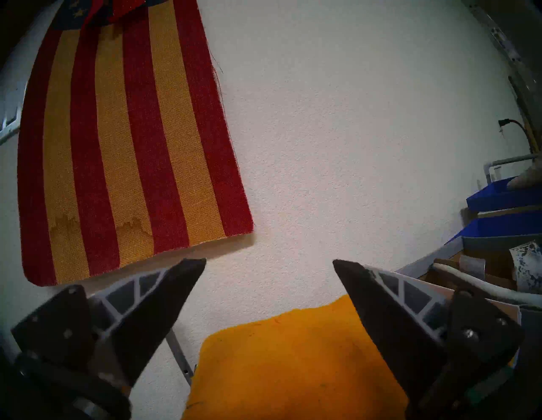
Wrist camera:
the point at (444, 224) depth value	17.5 inches.
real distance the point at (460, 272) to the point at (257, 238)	11.5 inches.
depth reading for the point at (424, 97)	18.4 inches.
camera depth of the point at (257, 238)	12.7 inches.
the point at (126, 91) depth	11.0 inches.
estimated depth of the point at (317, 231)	13.8 inches.
